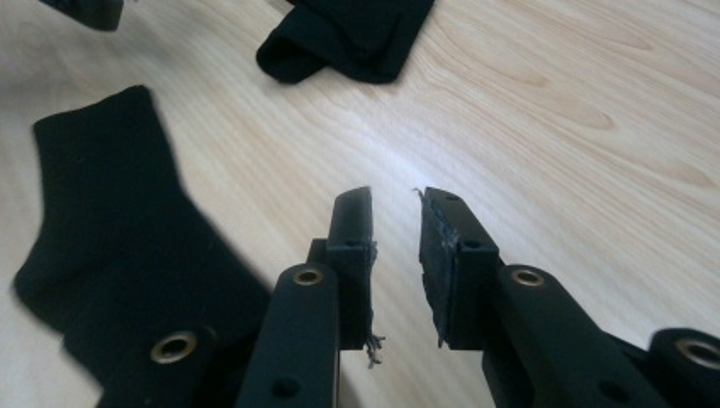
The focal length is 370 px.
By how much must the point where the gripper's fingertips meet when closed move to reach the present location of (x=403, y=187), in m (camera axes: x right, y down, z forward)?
(0.014, -0.017, 0.076)

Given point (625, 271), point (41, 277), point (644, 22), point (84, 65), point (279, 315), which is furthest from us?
point (84, 65)

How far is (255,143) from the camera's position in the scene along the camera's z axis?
0.213 meters

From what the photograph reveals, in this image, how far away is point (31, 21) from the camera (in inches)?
11.44

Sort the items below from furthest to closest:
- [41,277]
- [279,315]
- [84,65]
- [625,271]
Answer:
1. [84,65]
2. [41,277]
3. [625,271]
4. [279,315]

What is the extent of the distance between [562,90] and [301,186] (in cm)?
15.5

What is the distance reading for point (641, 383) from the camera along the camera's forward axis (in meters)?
0.049

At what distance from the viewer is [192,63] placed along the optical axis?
0.251 m

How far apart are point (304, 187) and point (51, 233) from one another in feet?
0.454

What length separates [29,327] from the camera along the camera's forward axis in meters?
0.176

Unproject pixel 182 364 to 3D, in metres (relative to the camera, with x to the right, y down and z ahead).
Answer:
(-0.027, 0.024, 0.056)

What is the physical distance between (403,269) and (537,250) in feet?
0.201

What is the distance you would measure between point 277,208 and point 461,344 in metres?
0.130

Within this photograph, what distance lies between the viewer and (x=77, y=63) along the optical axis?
261mm

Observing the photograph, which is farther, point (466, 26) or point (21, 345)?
point (466, 26)

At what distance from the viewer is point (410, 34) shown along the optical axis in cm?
22.7

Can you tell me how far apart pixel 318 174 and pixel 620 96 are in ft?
0.557

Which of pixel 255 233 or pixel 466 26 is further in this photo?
pixel 466 26

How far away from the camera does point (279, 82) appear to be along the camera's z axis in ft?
0.764

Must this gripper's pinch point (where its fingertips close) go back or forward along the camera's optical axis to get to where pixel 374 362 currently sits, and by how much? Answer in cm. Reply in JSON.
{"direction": "forward", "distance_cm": 4.0}

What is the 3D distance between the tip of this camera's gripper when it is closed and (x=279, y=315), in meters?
0.055

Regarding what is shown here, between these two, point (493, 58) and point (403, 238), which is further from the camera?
point (493, 58)

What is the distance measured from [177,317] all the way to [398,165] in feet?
0.425

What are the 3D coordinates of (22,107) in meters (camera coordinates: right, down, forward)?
(-0.225, -0.065, 0.245)

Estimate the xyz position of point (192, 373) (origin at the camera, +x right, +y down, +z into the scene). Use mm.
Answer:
(-25, 25, 54)

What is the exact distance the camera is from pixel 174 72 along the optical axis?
0.249m

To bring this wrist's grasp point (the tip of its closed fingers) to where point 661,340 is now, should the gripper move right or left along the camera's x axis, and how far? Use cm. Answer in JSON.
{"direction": "right", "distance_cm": 4.0}
